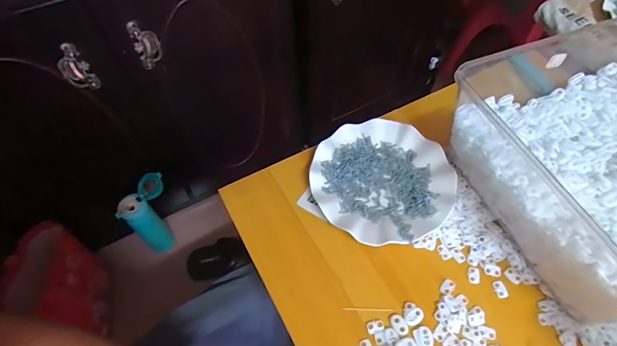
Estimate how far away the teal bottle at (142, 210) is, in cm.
88.9
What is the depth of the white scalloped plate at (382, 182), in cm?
48.6
